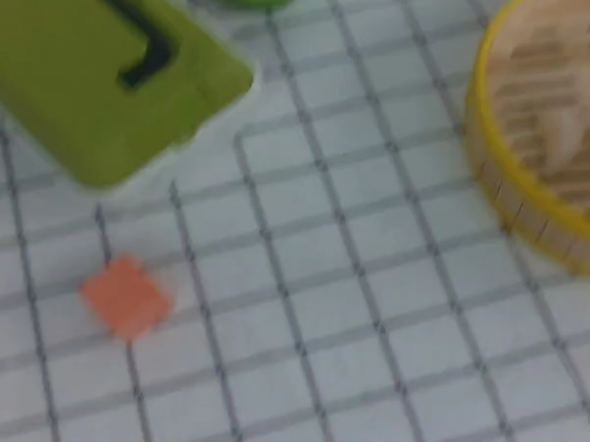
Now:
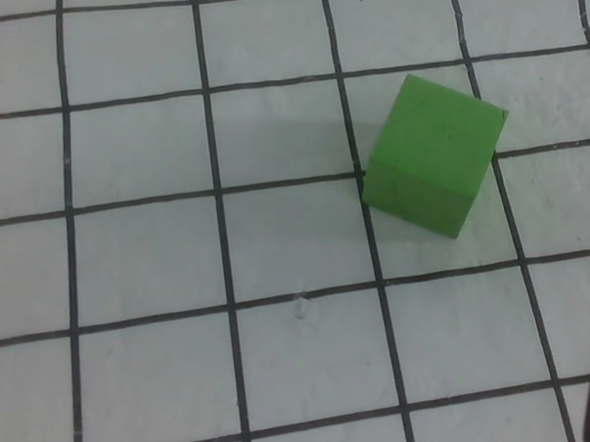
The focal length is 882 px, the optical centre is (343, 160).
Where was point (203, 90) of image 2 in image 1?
out of view
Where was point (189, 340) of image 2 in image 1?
out of view
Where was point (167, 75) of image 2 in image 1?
out of view
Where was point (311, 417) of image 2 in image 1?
out of view
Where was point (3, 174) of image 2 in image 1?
out of view
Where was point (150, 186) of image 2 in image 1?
out of view
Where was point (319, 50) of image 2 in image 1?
out of view
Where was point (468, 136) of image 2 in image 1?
out of view
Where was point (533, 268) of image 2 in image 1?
out of view
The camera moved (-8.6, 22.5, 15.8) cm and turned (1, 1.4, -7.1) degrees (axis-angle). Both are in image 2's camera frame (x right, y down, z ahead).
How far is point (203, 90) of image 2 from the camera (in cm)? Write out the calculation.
Match in image 1: out of view, so can't triangulate
Estimated depth ≈ 31.4 cm
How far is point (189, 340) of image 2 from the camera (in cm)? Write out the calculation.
Match in image 1: out of view, so can't triangulate
Estimated depth ≈ 27.4 cm
